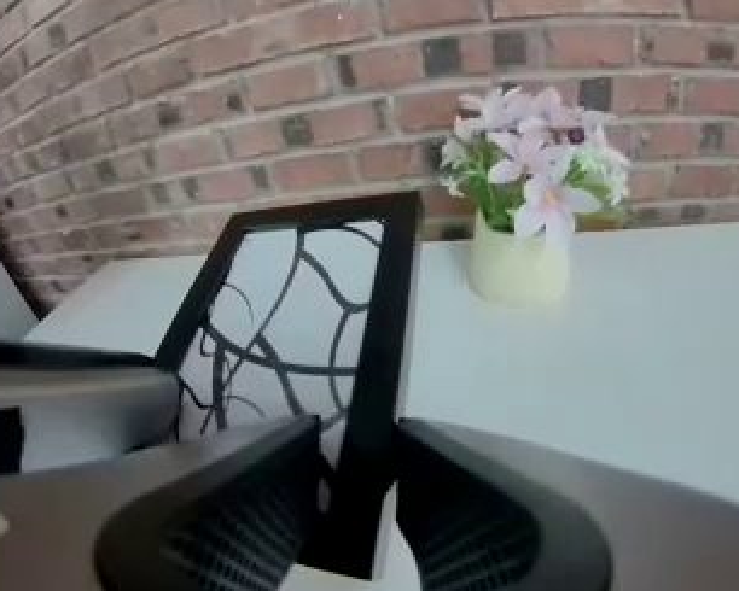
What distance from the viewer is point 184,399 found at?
0.14 meters

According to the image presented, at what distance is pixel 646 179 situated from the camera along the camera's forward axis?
391 mm

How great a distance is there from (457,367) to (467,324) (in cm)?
5.3

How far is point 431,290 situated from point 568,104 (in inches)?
10.53

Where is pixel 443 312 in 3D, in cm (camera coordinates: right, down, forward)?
(7.4, 1.8, 36.7)

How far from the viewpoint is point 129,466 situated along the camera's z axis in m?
0.07

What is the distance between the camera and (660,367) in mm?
264

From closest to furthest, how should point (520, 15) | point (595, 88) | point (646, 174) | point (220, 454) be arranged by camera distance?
point (220, 454)
point (520, 15)
point (595, 88)
point (646, 174)

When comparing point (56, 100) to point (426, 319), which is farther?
point (56, 100)

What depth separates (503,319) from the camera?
342 mm

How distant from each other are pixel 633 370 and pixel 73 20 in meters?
0.78

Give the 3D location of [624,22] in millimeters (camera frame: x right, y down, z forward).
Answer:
(283, -284, 283)

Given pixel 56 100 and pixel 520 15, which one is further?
pixel 56 100

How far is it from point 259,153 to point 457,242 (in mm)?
285

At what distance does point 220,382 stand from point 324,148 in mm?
362

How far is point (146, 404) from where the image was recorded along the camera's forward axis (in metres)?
0.11

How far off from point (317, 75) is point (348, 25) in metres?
0.07

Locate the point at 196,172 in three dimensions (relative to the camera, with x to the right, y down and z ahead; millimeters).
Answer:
(-250, -174, 473)

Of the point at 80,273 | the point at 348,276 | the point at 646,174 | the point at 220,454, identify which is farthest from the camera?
the point at 80,273

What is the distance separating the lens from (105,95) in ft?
1.34

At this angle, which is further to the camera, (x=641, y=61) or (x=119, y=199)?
(x=119, y=199)

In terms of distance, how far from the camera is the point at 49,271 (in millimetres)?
681

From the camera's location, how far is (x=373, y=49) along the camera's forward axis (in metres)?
0.35
